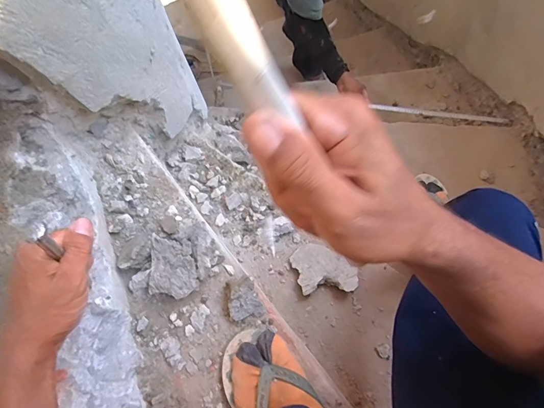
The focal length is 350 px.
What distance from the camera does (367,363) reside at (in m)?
0.70

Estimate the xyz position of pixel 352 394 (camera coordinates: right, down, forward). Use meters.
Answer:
(0.158, 0.373, 0.677)

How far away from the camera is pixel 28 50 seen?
361mm

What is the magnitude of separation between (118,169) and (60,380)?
1.064 ft

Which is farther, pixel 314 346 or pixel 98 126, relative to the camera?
pixel 314 346

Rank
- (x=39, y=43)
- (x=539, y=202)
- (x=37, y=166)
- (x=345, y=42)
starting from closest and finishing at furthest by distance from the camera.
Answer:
(x=39, y=43) → (x=37, y=166) → (x=539, y=202) → (x=345, y=42)

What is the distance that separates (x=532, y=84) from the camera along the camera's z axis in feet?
3.47

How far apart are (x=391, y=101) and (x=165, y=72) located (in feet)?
3.62

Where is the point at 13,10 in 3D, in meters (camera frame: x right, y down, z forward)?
(-0.243, -0.182, 0.325)

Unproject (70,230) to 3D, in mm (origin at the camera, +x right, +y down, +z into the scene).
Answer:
(-199, 26, 343)

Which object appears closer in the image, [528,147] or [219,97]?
[528,147]

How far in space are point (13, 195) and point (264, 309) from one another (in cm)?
37.5

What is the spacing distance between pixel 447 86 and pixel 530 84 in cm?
36.7

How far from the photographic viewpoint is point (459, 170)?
118.4cm

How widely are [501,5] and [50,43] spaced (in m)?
1.19

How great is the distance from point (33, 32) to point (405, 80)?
1.46 m

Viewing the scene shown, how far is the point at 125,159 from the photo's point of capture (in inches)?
23.53

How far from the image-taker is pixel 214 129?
99.8 cm

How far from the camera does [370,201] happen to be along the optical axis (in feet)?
0.57

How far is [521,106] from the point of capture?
1134 millimetres

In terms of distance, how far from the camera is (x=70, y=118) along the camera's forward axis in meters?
0.50

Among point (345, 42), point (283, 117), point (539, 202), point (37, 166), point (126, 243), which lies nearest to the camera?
point (283, 117)
